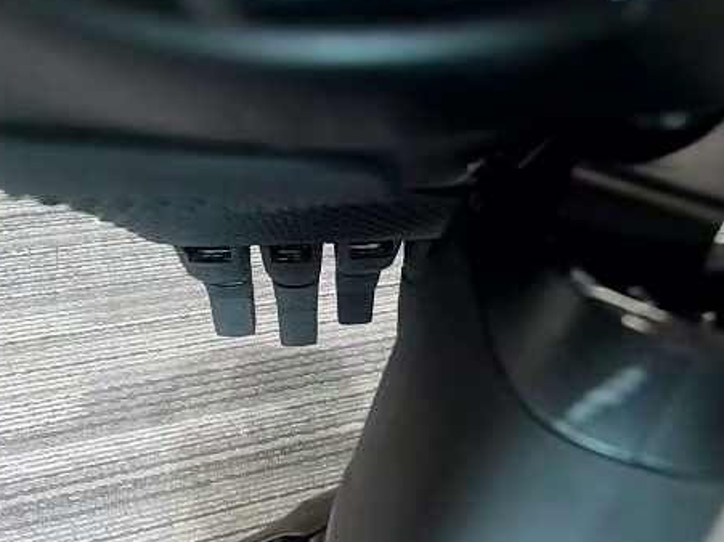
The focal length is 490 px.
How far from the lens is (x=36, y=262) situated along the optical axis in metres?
0.335

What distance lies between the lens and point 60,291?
1.086 ft

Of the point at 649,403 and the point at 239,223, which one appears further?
the point at 239,223

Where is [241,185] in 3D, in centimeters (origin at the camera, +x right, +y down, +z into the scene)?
(-1.6, -1.2, 6.5)

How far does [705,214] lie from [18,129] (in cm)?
8.4

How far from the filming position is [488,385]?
0.064 metres

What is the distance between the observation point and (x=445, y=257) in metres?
0.076

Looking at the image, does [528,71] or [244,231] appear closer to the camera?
[528,71]

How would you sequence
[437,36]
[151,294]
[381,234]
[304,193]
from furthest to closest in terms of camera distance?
[151,294] > [381,234] > [304,193] > [437,36]

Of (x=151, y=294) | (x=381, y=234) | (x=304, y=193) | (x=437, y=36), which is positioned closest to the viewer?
(x=437, y=36)

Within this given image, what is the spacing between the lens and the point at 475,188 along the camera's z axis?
0.073 meters

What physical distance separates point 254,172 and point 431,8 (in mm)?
28

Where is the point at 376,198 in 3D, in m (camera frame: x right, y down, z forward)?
(0.002, -0.011, 0.073)

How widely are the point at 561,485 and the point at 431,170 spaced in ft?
0.142

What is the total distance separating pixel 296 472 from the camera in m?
0.317

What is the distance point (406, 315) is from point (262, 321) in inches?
10.63

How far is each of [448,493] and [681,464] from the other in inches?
1.12

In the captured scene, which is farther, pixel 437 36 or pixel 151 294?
pixel 151 294

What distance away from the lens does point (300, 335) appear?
0.615ft

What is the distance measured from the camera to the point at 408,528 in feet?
0.243

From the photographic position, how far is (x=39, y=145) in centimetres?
5.6

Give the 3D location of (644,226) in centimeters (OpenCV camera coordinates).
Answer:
(3.6, -0.6, 6.5)

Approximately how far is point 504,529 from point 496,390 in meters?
0.019
